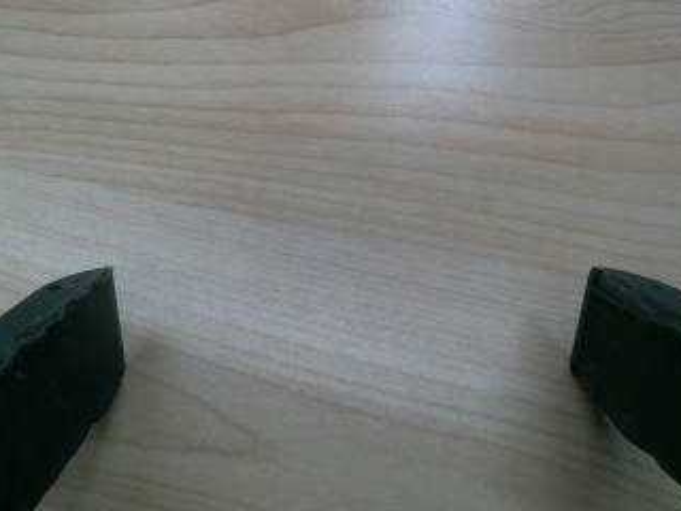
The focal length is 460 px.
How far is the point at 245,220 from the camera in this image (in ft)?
0.366

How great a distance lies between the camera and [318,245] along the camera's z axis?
11.0cm

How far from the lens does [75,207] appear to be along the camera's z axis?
110 millimetres

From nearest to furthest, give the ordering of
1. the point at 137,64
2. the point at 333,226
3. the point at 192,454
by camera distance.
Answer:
the point at 192,454 → the point at 333,226 → the point at 137,64

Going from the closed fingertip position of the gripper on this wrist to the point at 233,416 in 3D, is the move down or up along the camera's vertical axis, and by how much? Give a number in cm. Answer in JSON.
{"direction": "down", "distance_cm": 2.6}

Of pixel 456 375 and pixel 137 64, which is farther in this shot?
pixel 137 64

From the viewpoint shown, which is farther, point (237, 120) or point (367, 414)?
point (237, 120)

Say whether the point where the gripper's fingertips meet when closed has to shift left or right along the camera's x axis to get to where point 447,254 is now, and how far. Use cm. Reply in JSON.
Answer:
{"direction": "right", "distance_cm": 2.4}

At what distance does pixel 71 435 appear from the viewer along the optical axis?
0.222 feet

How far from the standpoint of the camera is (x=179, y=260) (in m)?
0.106

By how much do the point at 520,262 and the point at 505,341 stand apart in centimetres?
2.0

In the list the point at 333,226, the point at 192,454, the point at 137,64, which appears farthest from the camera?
the point at 137,64

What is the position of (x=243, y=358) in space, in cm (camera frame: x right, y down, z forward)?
(-2.1, 2.2, 9.7)

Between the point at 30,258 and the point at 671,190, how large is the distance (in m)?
0.159

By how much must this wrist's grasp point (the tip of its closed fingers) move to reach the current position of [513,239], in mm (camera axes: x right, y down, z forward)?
(41, -10, 1)

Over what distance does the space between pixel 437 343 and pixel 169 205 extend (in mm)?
71

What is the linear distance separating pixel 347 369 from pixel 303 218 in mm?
38

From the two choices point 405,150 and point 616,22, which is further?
point 616,22

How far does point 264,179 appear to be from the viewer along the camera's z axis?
11.7 cm

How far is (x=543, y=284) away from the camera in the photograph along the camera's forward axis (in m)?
0.109

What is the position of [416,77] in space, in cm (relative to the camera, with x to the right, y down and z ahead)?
(2.2, -5.2, 13.6)

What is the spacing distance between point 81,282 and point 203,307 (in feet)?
0.100

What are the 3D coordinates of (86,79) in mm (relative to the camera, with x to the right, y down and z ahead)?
(-74, -51, 129)

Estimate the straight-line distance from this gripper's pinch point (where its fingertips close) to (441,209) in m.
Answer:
0.030

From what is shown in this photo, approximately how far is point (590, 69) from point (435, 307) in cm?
9.3

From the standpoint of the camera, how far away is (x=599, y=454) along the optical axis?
3.68 inches

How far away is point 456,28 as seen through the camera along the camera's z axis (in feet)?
0.480
